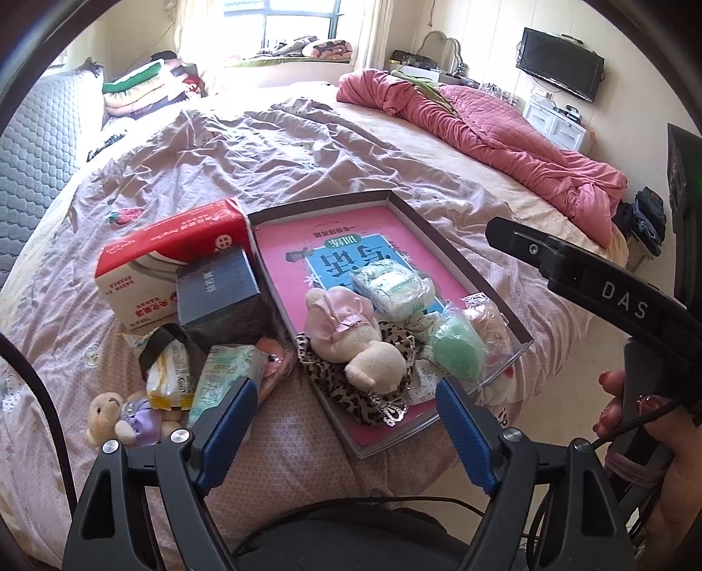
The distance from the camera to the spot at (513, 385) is 260mm.
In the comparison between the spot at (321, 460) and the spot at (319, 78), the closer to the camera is the spot at (321, 460).
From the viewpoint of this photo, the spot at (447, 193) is 468mm away.
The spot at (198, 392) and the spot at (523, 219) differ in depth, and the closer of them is the spot at (198, 392).
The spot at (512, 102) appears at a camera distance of 1532mm.
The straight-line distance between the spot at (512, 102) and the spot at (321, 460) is 2789mm.
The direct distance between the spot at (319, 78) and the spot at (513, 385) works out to 3212mm.
